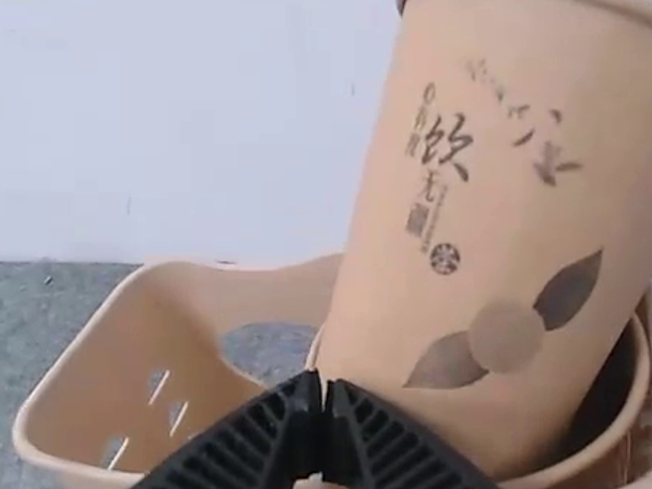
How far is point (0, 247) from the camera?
1.955ft

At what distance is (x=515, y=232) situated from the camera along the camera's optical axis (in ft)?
0.386

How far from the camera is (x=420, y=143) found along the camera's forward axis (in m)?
0.124

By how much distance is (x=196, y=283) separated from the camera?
219 mm

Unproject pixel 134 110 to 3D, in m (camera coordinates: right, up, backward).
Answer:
(-0.127, 0.090, -0.453)

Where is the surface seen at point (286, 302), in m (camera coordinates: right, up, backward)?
(-0.013, -0.019, -0.217)

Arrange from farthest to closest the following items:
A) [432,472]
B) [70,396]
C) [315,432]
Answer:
[70,396]
[315,432]
[432,472]

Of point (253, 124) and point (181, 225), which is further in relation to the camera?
point (181, 225)

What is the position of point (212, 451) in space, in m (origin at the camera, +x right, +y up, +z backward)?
(-0.018, -0.032, -0.104)

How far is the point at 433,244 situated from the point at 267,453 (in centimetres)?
4.9

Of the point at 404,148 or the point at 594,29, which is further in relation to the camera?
the point at 404,148

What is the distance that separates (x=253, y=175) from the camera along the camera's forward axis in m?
0.456

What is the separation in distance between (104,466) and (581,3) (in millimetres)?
178

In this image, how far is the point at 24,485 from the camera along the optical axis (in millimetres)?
359

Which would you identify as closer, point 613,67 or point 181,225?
point 613,67

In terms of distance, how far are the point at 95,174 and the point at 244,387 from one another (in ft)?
0.987

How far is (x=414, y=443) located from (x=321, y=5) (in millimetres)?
308

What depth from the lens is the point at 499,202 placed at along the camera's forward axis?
11.7 centimetres

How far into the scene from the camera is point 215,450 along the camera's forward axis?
0.339 ft

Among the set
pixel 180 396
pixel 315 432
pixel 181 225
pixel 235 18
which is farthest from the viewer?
pixel 181 225

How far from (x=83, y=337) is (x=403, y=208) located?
0.373 ft

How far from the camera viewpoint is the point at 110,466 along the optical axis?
0.203 meters

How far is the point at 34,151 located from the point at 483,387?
462mm
